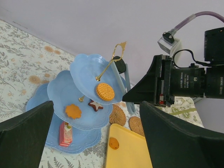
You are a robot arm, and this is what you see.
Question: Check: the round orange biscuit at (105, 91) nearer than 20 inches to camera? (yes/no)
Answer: yes

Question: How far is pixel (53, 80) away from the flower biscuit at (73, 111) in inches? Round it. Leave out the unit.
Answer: 4

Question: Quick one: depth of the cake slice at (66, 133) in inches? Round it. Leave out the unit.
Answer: 16

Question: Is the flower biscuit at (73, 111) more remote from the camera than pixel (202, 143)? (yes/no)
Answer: yes

